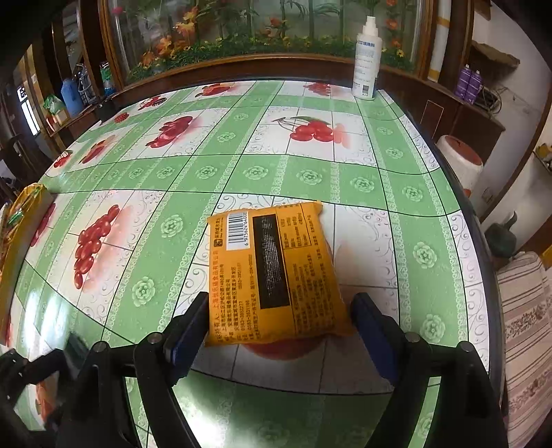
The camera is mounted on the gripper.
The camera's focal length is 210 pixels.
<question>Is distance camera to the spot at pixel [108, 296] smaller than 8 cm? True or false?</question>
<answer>False.</answer>
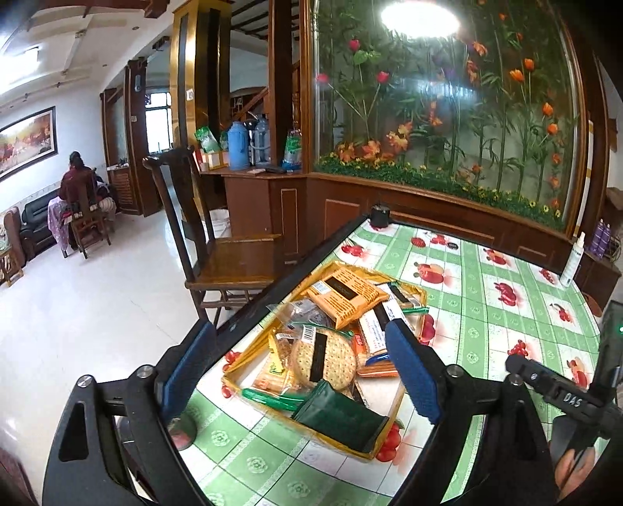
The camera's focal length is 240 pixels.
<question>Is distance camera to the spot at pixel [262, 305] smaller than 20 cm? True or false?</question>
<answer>False.</answer>
